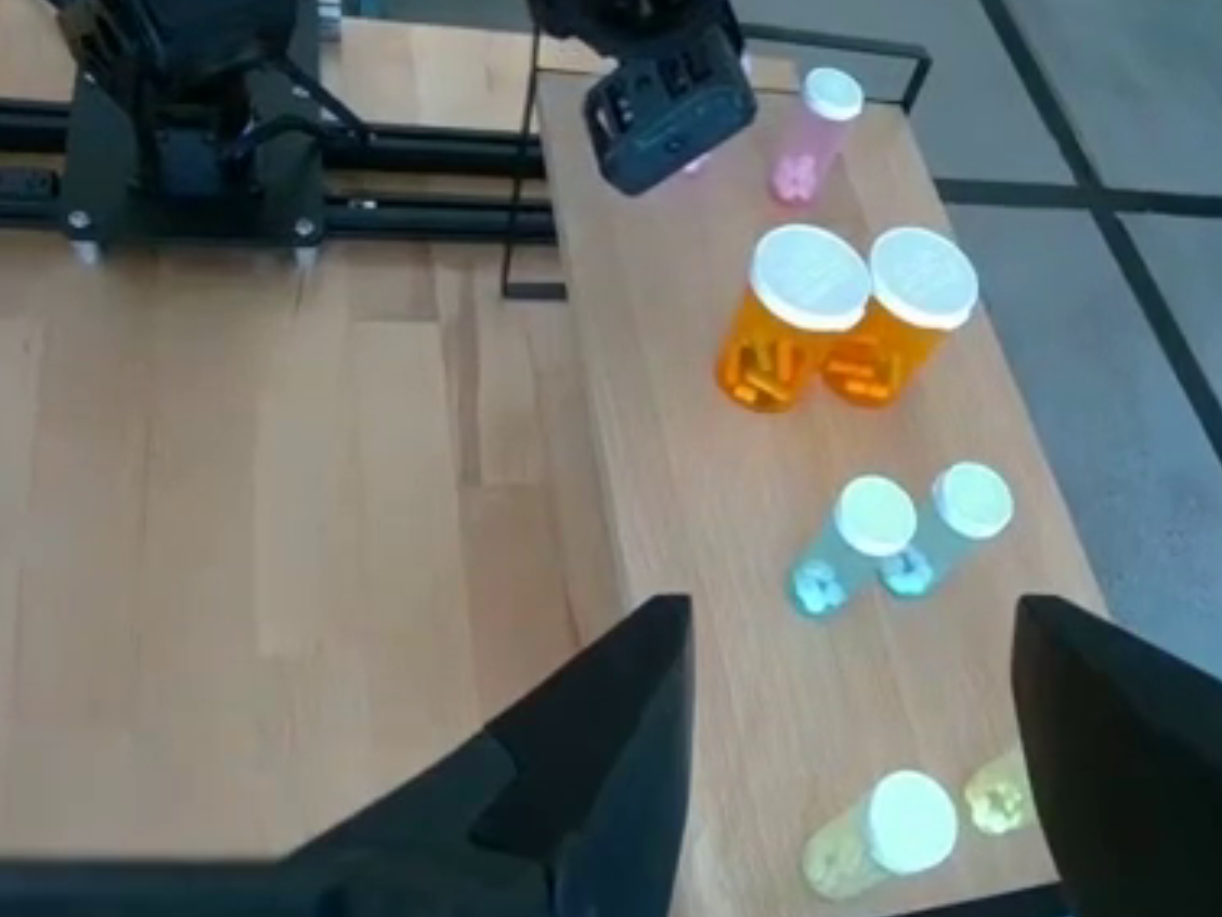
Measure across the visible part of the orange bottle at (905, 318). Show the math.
True span ≈ 7.6 cm
Opposite edges: (869, 406), (941, 235)
Span in pixels = √((941 - 869)² + (406 - 235)²) = 186 px
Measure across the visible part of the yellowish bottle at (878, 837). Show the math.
True span ≈ 2.2 cm
Opposite edges: (860, 800), (897, 876)
Span in pixels = √((897 - 860)² + (876 - 800)²) = 85 px
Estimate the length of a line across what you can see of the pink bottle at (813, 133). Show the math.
True span ≈ 6.4 cm
Opposite edges: (783, 198), (843, 72)
Span in pixels = √((843 - 783)² + (198 - 72)²) = 140 px
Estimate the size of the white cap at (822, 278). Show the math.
True span ≈ 4.6 cm
Opposite edges: (752, 278), (869, 278)
Span in pixels = 869 - 752 = 117 px
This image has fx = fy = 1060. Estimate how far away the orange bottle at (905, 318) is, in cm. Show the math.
Depth = focal length · true span / span in pixels = 1060 · 7.6 / 186 = 43.3 cm
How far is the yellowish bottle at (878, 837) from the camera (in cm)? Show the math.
Depth = focal length · true span / span in pixels = 1060 · 2.2 / 85 = 27.4 cm
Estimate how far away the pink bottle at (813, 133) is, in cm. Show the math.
Depth = focal length · true span / span in pixels = 1060 · 6.4 / 140 = 48.5 cm
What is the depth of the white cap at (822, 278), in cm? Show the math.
Depth = focal length · true span / span in pixels = 1060 · 4.6 / 117 = 41.7 cm
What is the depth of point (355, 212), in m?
0.593
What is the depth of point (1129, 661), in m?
0.088
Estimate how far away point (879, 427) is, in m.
0.448
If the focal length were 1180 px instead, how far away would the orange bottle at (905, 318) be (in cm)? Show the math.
Depth = focal length · true span / span in pixels = 1180 · 7.6 / 186 = 48.2 cm
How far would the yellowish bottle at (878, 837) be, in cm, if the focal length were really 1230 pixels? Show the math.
Depth = focal length · true span / span in pixels = 1230 · 2.2 / 85 = 31.8 cm
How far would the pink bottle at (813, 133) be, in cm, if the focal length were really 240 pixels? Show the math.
Depth = focal length · true span / span in pixels = 240 · 6.4 / 140 = 11.0 cm
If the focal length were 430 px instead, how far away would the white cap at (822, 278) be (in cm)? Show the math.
Depth = focal length · true span / span in pixels = 430 · 4.6 / 117 = 16.9 cm
